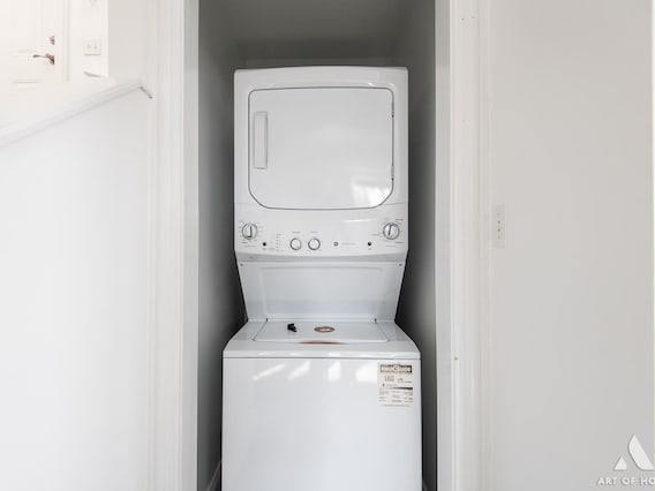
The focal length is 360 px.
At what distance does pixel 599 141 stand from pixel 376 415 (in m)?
1.09

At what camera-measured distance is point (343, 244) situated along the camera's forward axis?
1.58 meters

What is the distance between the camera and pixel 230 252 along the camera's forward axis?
6.76 ft

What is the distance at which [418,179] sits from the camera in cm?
183

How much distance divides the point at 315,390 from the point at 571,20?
130 centimetres

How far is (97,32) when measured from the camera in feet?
3.67

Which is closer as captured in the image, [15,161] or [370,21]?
[15,161]

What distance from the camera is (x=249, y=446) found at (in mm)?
1323

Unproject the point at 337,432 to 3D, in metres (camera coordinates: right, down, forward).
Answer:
(0.03, 0.70, 1.32)

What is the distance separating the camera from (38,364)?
0.71 m

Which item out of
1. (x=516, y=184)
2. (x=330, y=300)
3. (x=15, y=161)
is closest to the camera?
(x=15, y=161)

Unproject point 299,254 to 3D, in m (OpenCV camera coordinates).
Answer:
(-0.13, 0.04, 1.58)

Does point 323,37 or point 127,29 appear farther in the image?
point 323,37

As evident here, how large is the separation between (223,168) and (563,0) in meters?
1.61

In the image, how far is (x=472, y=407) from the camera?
3.83 ft

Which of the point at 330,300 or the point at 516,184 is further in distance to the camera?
the point at 330,300

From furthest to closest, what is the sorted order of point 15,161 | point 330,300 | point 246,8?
point 246,8
point 330,300
point 15,161

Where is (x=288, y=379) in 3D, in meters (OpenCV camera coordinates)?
(-0.15, 0.51, 1.34)

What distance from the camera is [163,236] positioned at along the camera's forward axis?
1.20 metres

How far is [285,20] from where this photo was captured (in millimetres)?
2238

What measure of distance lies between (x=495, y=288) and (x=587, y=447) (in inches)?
18.3

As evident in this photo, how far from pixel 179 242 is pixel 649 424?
4.13 feet

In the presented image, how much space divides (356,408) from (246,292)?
77 cm
